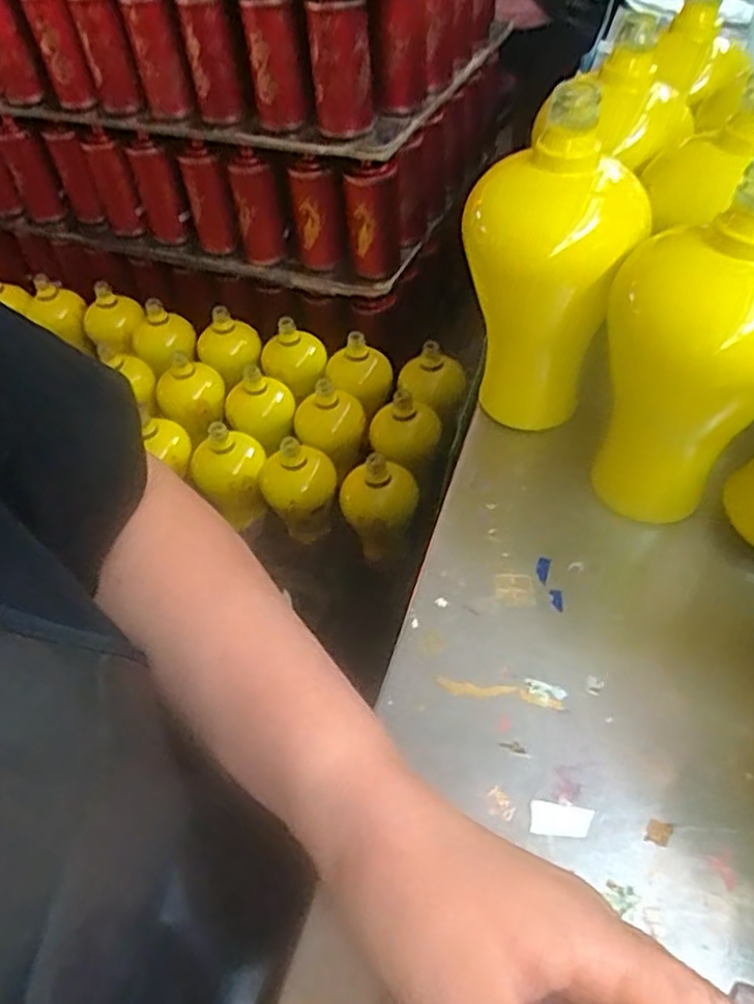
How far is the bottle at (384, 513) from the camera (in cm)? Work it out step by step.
Endpoints: (409, 470), (365, 556)
Real size ≈ 14.2 cm
Apparent size = √((409 − 365)² + (556 − 470)²) = 97 px
Focal length ≈ 710 px
Distance = focal length × real size ÷ apparent size = 710 × 14.2 ÷ 97 = 103.9 cm
